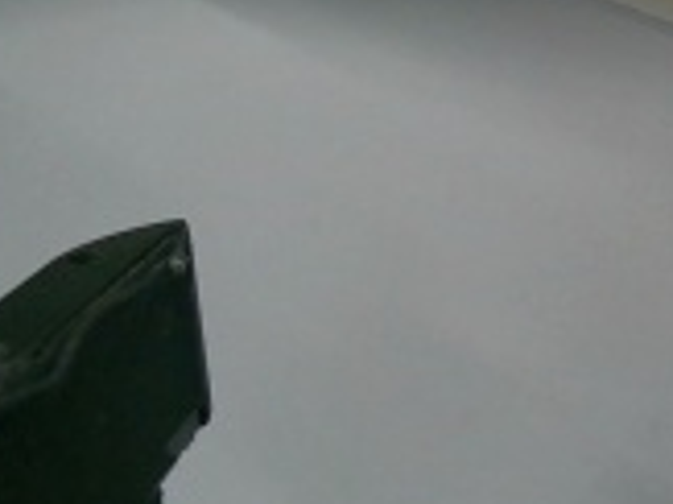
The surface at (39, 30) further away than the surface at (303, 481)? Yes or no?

Yes

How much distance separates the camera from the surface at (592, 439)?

Approx. 6 inches

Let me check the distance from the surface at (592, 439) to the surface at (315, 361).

Approx. 2 inches

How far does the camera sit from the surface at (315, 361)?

Approx. 7 inches

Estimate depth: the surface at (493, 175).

Approx. 8 inches

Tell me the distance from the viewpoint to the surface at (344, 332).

Approx. 7 inches

